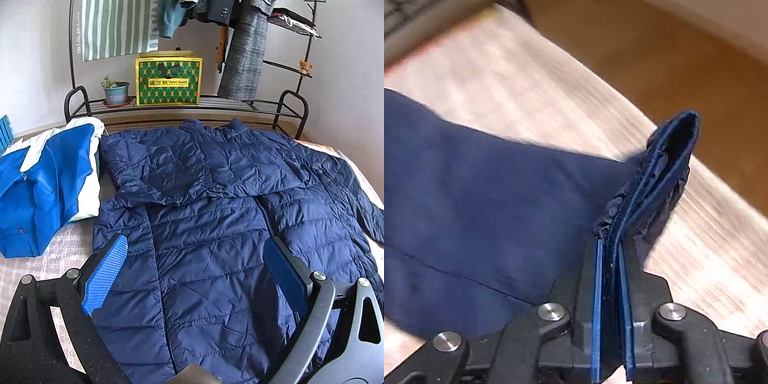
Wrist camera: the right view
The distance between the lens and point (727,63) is 0.737 m.
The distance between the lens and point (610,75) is 0.810 m.
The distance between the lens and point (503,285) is 0.223 m.
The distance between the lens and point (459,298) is 0.222 m.
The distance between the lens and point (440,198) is 0.286 m.
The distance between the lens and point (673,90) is 0.735 m.
